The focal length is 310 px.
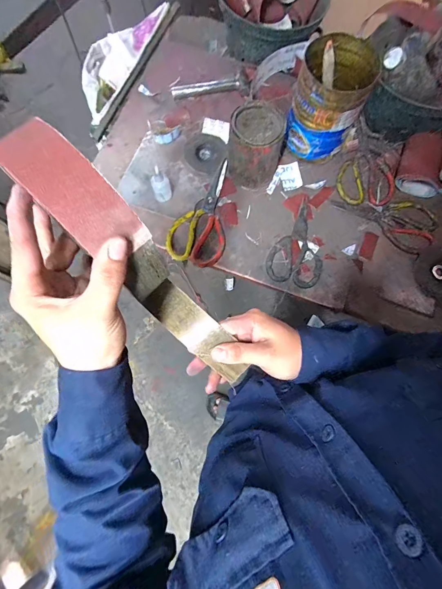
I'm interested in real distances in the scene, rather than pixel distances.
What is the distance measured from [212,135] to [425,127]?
1.337ft

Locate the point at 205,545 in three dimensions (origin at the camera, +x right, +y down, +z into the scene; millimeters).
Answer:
(-13, 213, 265)

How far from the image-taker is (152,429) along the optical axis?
1.382 metres

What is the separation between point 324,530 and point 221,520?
4.01 inches

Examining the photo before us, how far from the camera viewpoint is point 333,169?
0.642 metres

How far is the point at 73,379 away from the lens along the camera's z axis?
241mm

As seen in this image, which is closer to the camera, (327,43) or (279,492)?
(279,492)

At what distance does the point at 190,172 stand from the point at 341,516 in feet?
1.965

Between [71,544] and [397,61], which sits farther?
[397,61]

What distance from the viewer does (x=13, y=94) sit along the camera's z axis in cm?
194.1

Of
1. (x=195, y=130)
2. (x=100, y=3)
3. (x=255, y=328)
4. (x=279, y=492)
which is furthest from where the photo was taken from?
(x=100, y=3)

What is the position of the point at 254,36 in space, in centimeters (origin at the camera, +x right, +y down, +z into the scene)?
(7.1, -54.3, 65.7)

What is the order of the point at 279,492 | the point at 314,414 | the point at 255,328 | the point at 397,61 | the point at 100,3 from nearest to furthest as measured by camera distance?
the point at 279,492 < the point at 314,414 < the point at 255,328 < the point at 397,61 < the point at 100,3

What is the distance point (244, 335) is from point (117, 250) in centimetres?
18.4

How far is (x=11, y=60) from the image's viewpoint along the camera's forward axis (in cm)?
192.2

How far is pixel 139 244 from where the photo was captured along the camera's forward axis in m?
0.234

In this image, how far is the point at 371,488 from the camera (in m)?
0.206

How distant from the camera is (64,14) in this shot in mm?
1668

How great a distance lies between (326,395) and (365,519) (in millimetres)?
123

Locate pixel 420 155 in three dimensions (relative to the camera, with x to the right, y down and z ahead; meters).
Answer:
(0.388, -0.270, 0.608)

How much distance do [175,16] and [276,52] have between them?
346 mm

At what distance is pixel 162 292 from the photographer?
358 mm

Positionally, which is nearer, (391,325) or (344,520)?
(344,520)
